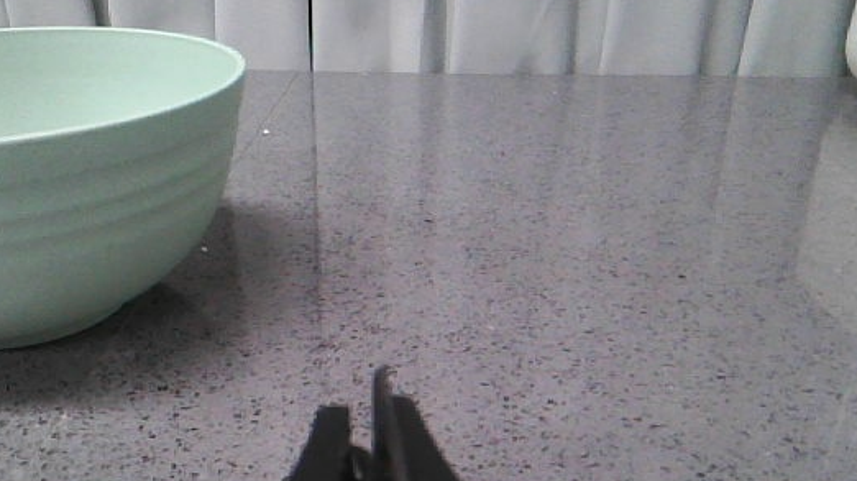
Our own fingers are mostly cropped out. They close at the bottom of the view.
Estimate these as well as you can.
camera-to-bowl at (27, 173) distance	232 millimeters
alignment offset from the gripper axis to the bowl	left 97 millimeters, then up 8 millimeters
